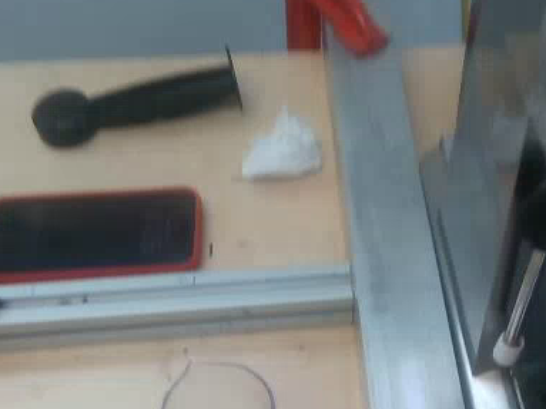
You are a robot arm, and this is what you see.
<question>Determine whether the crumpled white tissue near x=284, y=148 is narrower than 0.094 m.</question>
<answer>yes</answer>
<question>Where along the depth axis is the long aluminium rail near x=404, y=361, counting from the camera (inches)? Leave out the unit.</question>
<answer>18.9</answer>
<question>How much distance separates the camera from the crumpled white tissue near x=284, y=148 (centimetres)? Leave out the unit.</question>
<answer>61.9</answer>
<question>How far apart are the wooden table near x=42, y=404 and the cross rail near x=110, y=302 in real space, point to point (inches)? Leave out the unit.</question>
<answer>2.9</answer>
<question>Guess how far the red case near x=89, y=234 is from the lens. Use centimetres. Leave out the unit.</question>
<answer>58.3</answer>
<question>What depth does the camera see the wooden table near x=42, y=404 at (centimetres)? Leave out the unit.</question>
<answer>52.5</answer>
